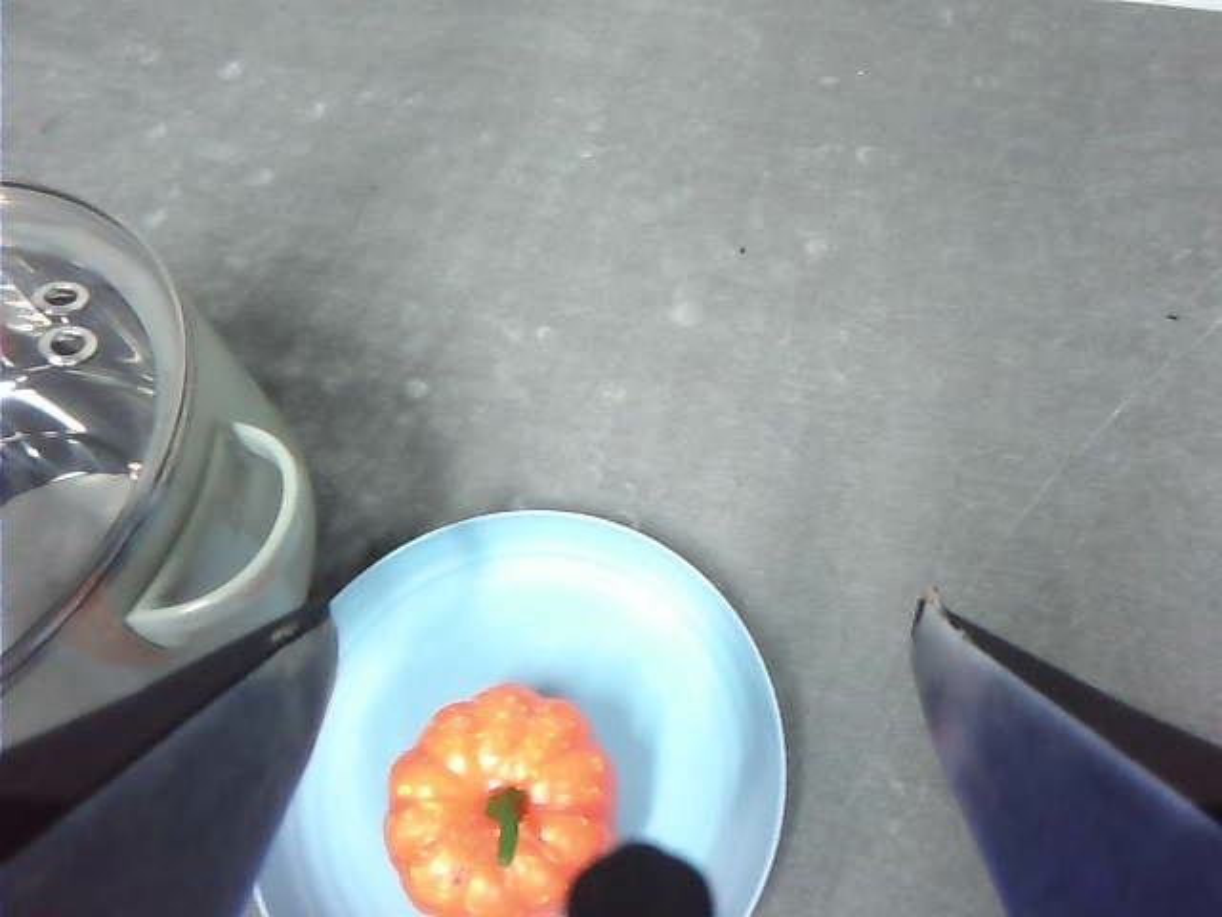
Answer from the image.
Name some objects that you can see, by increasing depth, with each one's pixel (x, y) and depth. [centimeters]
1. orange pumpkin: [506, 795], 27.9 cm
2. light blue plate: [600, 616], 36.7 cm

